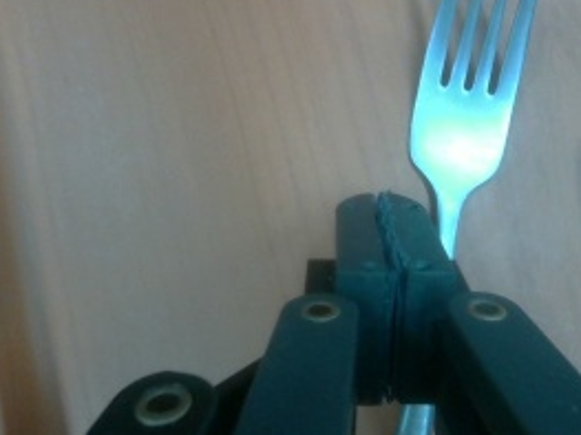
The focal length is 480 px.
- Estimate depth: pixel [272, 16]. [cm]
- 12.5 cm
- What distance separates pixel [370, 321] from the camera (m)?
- 0.075 m
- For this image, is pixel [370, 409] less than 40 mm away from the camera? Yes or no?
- no
